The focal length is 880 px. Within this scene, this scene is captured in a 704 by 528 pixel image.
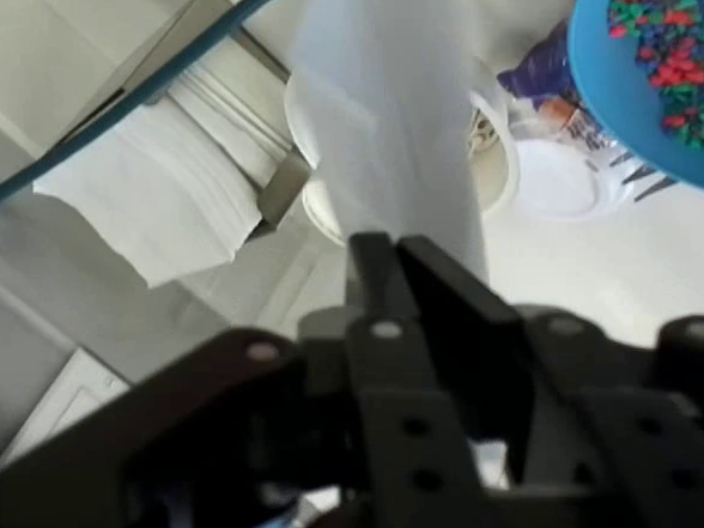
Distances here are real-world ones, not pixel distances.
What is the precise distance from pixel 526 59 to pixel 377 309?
0.40m

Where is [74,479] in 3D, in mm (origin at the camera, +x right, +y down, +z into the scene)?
(-30, 23, 92)

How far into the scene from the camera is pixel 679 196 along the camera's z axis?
0.55 metres

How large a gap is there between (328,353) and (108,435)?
40 mm

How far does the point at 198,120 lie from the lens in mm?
558

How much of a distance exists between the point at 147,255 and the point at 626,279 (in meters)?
0.34

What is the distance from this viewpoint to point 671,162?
457mm

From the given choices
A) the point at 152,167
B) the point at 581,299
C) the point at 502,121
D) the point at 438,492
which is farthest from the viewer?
the point at 581,299

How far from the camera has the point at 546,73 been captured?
47.7 cm

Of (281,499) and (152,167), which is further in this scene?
(152,167)

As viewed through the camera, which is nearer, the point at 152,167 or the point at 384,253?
the point at 384,253

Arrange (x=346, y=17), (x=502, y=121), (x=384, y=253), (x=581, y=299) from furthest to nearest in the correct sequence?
(x=581, y=299)
(x=502, y=121)
(x=346, y=17)
(x=384, y=253)

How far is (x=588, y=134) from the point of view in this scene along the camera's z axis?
19.44 inches

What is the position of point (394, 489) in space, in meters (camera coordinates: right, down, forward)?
(0.004, 0.022, 0.089)

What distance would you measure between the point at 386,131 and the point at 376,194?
0.01 metres

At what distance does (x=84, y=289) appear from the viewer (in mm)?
664

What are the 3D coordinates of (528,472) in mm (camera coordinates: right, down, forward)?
(21, 25, 114)

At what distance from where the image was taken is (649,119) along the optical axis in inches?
17.96

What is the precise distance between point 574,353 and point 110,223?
20.68 inches

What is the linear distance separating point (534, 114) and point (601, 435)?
42.1 cm

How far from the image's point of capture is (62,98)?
2.180 ft

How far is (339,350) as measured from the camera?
0.435ft
